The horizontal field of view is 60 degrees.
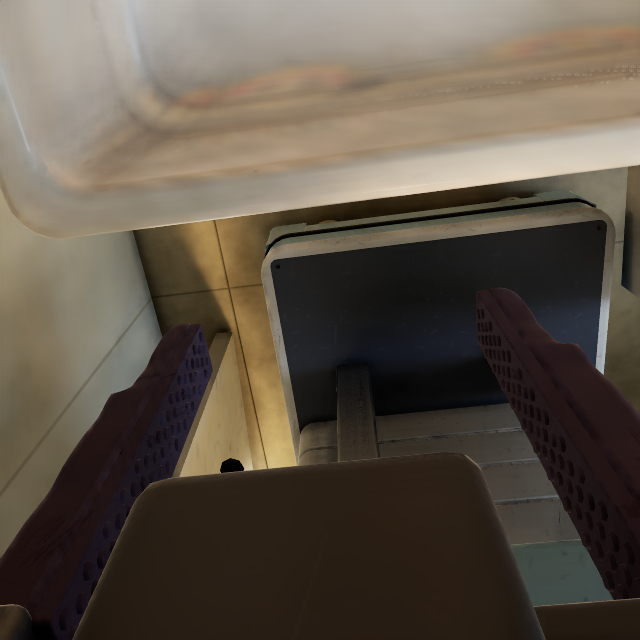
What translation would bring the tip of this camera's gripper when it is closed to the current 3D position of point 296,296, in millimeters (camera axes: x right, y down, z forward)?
(-44, -42, 738)

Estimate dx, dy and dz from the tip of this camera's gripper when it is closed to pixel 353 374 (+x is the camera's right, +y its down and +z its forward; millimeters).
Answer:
(49, 86, 753)

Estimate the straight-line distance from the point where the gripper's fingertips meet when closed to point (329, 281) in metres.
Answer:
0.729

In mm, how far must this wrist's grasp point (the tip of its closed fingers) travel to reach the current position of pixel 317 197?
76

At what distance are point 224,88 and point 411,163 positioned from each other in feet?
0.464

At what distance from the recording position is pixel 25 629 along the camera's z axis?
0.250 feet

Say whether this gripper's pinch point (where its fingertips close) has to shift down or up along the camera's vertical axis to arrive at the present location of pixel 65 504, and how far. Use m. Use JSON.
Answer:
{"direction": "down", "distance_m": 0.029}

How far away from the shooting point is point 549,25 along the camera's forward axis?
0.292 meters

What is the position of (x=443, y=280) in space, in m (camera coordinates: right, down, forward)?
(0.197, -0.063, 0.890)

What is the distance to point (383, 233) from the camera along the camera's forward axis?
2.852ft

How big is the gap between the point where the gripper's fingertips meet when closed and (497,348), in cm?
4.7

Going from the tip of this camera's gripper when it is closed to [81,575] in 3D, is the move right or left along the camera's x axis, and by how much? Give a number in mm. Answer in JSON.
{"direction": "left", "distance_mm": 43}

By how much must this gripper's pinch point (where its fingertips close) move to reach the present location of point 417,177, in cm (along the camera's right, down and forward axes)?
(3.2, -5.9, 5.0)

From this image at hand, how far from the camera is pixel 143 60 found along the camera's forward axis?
0.978 ft

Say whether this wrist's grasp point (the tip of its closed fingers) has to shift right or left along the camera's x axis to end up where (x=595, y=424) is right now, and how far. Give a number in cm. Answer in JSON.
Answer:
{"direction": "right", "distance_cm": 4.3}

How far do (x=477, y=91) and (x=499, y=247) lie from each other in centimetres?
61.3

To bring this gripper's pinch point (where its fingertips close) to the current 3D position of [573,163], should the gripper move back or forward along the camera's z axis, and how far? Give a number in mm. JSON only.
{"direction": "forward", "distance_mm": 47}

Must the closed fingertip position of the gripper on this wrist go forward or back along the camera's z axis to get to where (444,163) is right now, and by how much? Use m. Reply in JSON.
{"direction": "forward", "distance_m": 0.047}

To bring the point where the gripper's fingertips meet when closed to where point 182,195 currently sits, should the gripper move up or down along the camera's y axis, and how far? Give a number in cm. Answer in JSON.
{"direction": "up", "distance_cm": 5.3}

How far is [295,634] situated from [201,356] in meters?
0.133
